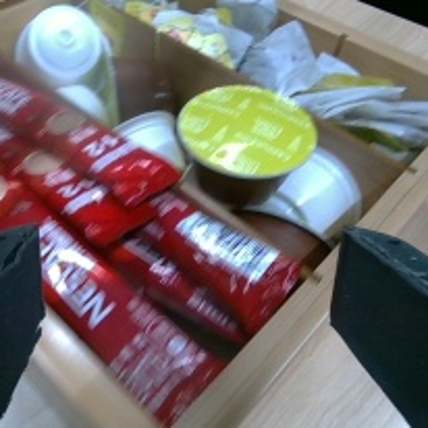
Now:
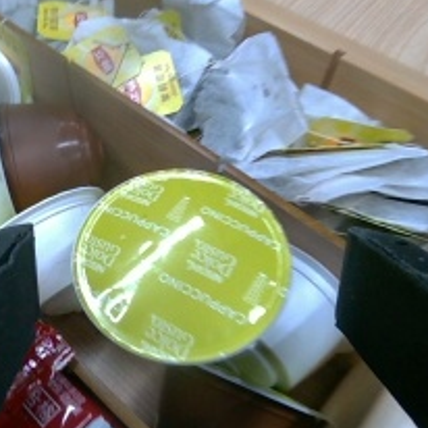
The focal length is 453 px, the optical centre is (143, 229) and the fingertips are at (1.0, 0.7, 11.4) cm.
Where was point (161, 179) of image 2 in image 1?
[231, 89]
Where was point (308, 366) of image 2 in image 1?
[322, 226]
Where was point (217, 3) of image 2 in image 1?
[258, 2]
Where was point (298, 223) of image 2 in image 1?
[318, 122]
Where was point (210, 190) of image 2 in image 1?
[263, 96]
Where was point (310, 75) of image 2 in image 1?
[325, 48]
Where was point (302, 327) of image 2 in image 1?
[318, 197]
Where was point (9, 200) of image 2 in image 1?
[116, 114]
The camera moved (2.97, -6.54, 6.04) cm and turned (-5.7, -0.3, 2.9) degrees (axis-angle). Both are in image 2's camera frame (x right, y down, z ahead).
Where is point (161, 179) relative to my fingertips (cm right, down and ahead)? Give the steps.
Match in image 1: (231, 89)
Lens distortion: small
With the camera's turn undone = (231, 89) rotated by (5.7, 0.3, -2.9) degrees = (228, 33)
Disparity in y = 33 - 179 = -146 px
Pixels from centre = 33 - 229 = -196 px
Depth = (focal length · move down - pixels from centre · move ahead) / disparity = (453 · (-6.54) - (-196) · 6.04) / (-146) = (-2962.62 - (-1183.84)) / (-146) = -1778.78 / (-146) = 12.2 cm
Right of the camera = (x - centre x) · depth / focal length = (161 - 143) · 12.2 / 453 = 0.5 cm
Down from the camera = (y - centre y) · depth / focal length = (179 - 229) · 12.2 / 453 = -1.3 cm
From the fingertips = (right, down, depth) - fingertips = (0.5, -1.3, 12.2) - (1.0, 0.7, 11.4) = (-0.5, -2.0, 0.8) cm
Between the fingers? maybe
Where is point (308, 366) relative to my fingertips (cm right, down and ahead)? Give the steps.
Match in image 1: (322, 226)
Lens distortion: small
With the camera's turn undone = (322, 226) rotated by (5.7, 0.3, -2.9) degrees = (324, 171)
Disparity in y = 171 - 366 = -195 px
Pixels from centre = 171 - 229 = -58 px
Depth = (focal length · move down - pixels from centre · move ahead) / disparity = (453 · (-6.54) - (-58) · 6.04) / (-195) = (-2962.62 - (-350.32)) / (-195) = -2612.3 / (-195) = 13.4 cm
Right of the camera = (x - centre x) · depth / focal length = (308 - 143) · 13.4 / 453 = 4.9 cm
Down from the camera = (y - centre y) · depth / focal length = (366 - 229) · 13.4 / 453 = 4.1 cm
From the fingertips = (right, down, depth) - fingertips = (4.9, 4.1, 13.4) - (1.0, 0.7, 11.4) = (3.9, 3.4, 2.0) cm
Between the fingers? no
